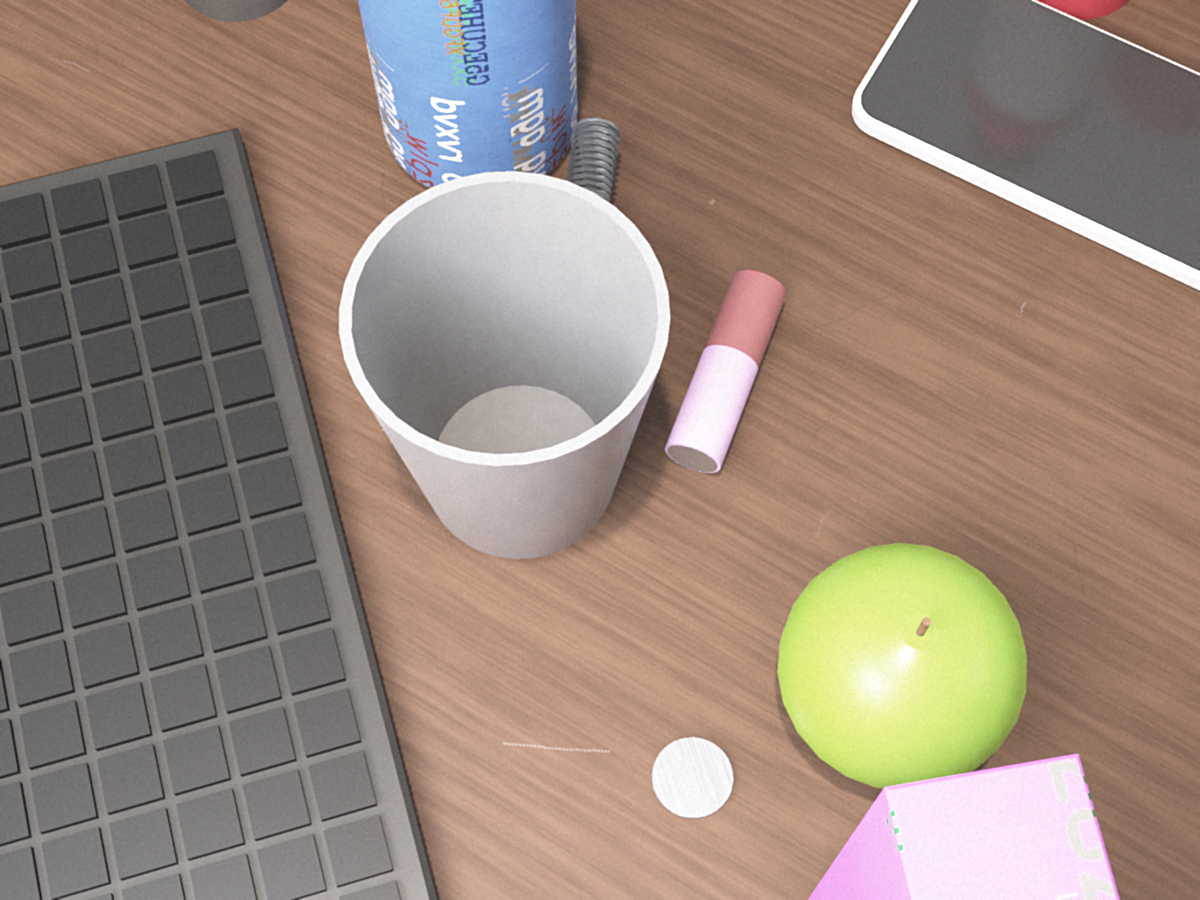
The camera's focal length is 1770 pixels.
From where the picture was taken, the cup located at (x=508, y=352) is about 54.7 cm away.
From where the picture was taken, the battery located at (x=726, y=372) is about 55.0 cm away.
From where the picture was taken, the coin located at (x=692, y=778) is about 51.7 cm away.
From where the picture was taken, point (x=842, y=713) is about 47.3 cm away.
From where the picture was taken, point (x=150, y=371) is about 55.5 cm away.
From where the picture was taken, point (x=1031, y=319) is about 57.8 cm away.
